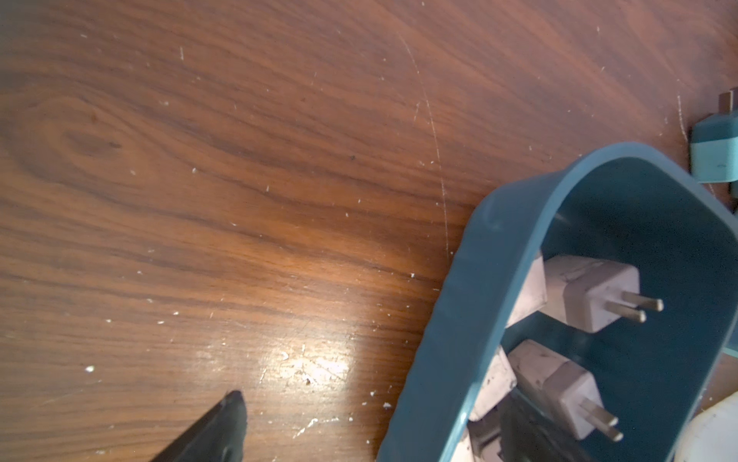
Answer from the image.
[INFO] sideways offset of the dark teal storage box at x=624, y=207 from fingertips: 0.15 m to the right.
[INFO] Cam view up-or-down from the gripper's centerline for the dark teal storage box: Up.
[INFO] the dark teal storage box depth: 0.15 m.
